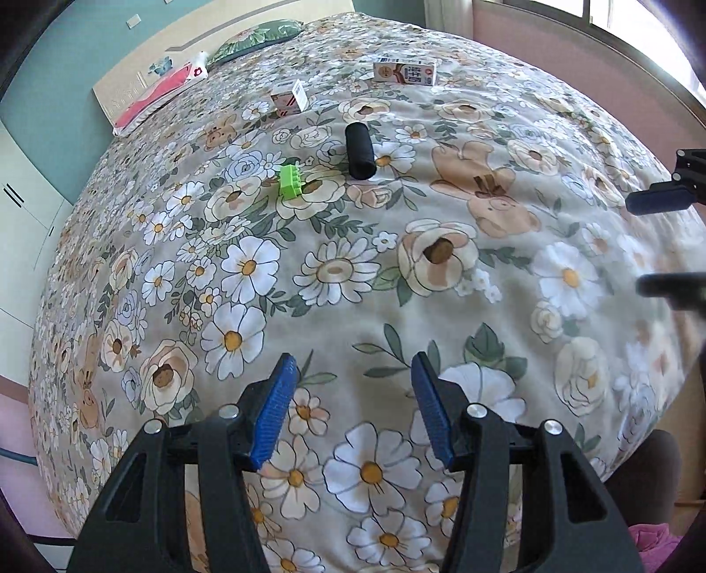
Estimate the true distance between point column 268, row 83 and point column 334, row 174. 546 mm.
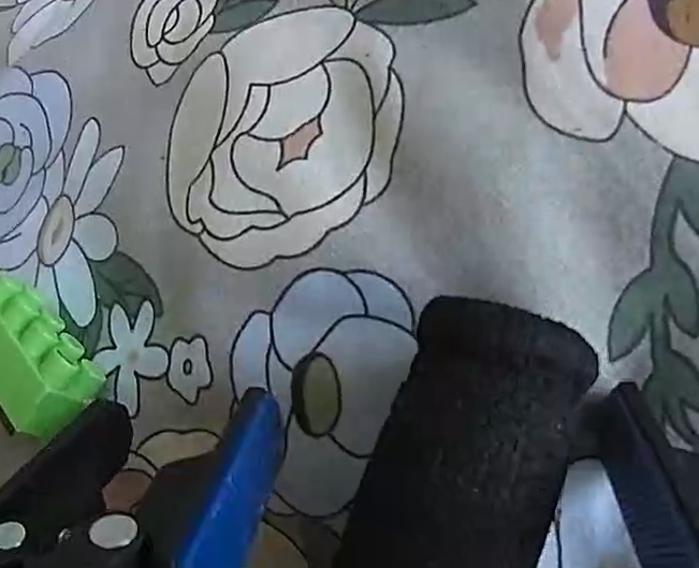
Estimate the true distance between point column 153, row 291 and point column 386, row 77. 74 mm.
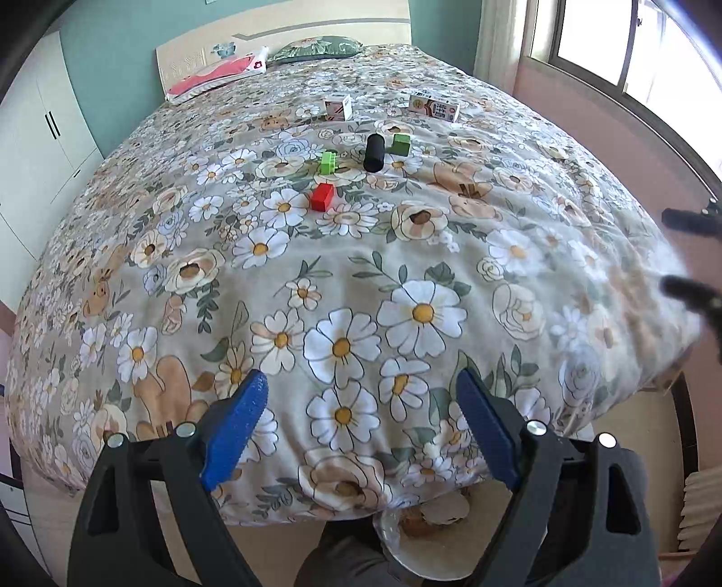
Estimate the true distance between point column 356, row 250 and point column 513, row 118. 673 mm.
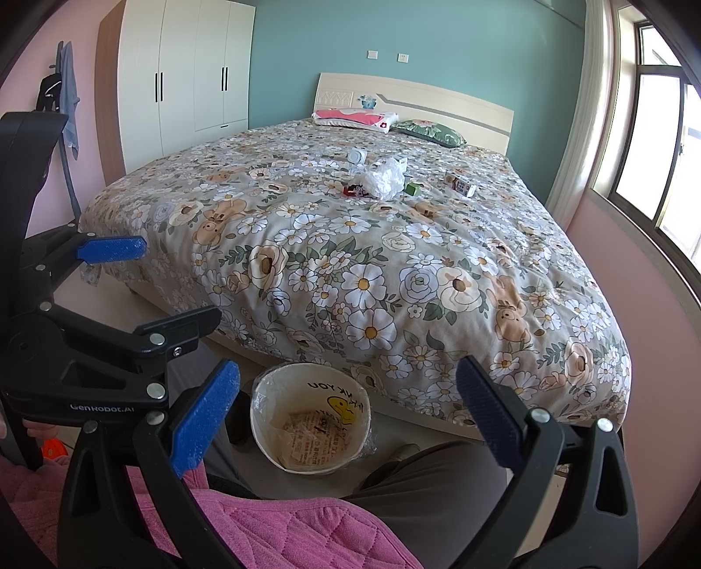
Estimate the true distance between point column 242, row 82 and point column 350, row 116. 1487 mm.
